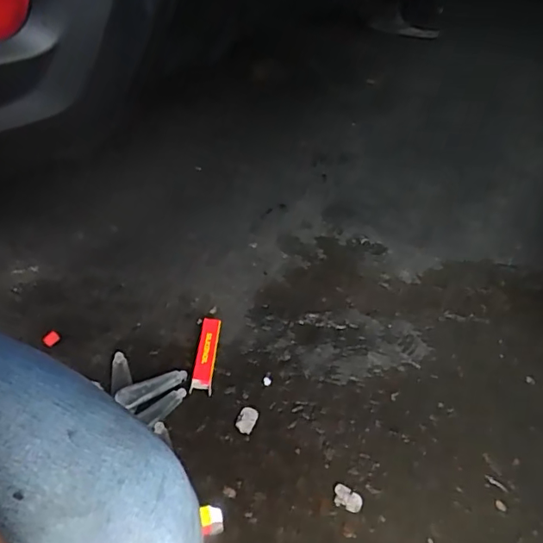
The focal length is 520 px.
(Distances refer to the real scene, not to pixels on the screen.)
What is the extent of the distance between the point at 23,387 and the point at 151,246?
2.235ft

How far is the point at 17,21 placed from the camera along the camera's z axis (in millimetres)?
366

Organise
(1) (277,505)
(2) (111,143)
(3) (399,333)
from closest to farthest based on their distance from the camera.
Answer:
(1) (277,505) → (3) (399,333) → (2) (111,143)

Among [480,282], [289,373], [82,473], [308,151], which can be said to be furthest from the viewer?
[308,151]

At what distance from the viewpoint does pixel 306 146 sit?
50.19 inches

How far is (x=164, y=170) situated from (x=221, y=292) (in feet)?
1.256

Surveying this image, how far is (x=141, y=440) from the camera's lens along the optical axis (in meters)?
0.265

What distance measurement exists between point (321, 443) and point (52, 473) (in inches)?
18.77

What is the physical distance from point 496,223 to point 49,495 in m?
1.044

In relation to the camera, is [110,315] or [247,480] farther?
[110,315]

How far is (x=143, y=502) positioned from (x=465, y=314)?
0.733m

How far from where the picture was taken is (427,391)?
2.410 ft

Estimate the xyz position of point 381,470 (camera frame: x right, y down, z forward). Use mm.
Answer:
(134, 243, 641)

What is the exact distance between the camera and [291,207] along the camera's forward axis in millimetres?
1022

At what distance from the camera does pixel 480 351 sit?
0.801 m

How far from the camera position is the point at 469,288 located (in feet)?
2.952

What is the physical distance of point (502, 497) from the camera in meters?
0.631

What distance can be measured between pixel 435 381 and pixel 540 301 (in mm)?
287

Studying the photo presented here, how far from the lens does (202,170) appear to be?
110.2 cm

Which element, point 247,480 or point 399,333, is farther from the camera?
point 399,333

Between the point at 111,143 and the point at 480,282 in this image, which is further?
the point at 111,143

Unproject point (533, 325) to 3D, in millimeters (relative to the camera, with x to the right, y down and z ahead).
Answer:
(422, 87, 842)

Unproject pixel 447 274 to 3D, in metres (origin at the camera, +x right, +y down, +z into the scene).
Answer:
(0.314, 0.005, 0.933)
